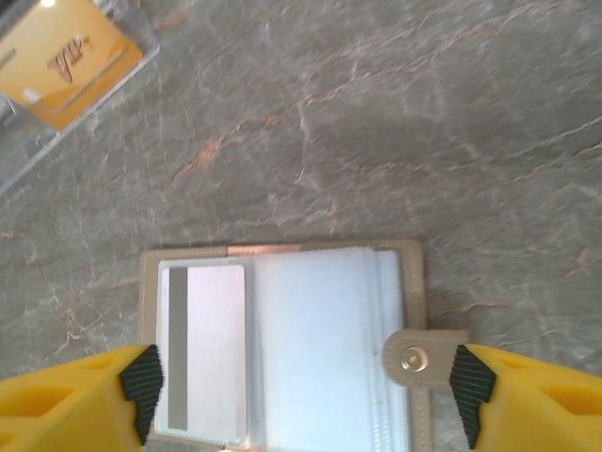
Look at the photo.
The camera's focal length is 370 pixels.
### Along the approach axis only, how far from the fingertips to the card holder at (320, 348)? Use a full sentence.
In the pointing direction, the distance still to close between the jaws and the card holder at (320, 348) is 6.1 centimeters.

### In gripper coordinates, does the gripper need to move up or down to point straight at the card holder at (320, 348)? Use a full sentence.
In the gripper's own frame, the vertical direction toward the card holder at (320, 348) is down.

